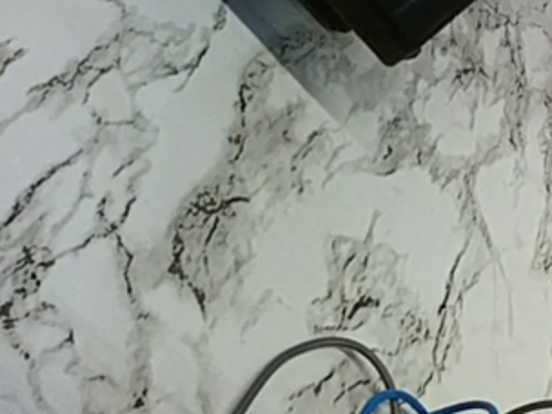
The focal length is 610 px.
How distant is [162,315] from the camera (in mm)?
106

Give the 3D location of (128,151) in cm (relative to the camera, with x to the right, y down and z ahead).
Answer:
(-2.8, -1.0, 11.3)

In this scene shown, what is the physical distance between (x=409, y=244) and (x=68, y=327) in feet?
0.281

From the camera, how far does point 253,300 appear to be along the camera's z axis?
0.387 feet

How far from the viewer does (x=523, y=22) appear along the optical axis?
0.235 m

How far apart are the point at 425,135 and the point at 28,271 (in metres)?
0.114

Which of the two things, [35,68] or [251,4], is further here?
[251,4]

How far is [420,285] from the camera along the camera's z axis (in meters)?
0.146

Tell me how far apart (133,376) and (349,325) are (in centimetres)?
5.0

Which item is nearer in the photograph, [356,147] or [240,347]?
[240,347]

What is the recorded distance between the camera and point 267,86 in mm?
139

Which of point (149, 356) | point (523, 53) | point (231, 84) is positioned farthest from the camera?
point (523, 53)

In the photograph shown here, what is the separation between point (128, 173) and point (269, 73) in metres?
0.046

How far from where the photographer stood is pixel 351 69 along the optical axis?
158mm

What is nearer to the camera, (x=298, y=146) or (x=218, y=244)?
(x=218, y=244)

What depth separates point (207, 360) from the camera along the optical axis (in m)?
0.108

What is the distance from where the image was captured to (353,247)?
0.451 feet

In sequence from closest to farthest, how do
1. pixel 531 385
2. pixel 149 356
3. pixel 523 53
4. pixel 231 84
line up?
pixel 149 356 < pixel 231 84 < pixel 531 385 < pixel 523 53

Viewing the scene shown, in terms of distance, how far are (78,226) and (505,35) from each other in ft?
0.601

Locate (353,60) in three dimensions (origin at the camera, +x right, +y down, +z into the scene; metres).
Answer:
(0.020, -0.039, 0.160)

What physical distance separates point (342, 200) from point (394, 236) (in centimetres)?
1.7

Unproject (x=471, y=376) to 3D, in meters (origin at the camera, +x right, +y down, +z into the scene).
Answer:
(0.048, 0.043, 0.145)

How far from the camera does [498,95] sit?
7.84 inches
